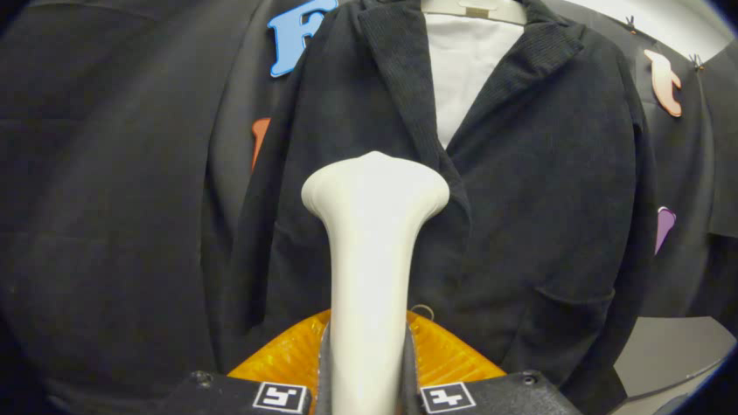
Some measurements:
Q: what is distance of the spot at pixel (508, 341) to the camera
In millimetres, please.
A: 200
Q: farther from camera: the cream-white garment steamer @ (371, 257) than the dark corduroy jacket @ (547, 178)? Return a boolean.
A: False
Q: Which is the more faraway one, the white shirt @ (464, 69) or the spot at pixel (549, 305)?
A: white shirt @ (464, 69)
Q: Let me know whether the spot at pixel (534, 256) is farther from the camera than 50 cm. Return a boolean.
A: False
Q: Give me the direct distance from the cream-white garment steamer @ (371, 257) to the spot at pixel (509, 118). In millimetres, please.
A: 186
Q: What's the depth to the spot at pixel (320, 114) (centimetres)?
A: 26.2
